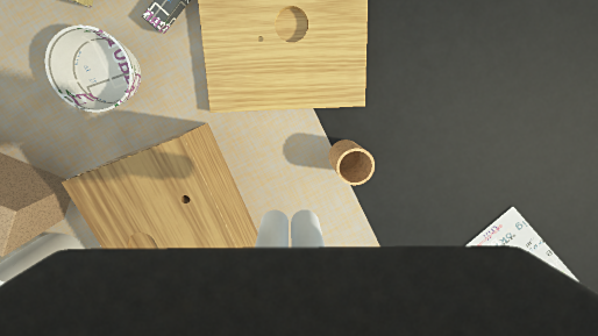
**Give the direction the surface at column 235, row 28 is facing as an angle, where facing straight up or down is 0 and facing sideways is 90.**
0°

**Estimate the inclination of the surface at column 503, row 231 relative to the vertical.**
90°

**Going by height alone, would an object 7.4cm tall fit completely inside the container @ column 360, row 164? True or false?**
False

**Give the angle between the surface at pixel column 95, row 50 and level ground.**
0°

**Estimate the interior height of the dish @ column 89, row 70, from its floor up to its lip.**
2.3cm

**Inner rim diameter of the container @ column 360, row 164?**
2.7cm

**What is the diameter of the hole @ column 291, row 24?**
2.7cm

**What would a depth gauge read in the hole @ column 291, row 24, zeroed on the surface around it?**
0.8cm

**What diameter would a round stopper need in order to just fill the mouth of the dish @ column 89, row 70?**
5.9cm

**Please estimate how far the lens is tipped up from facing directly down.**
18°

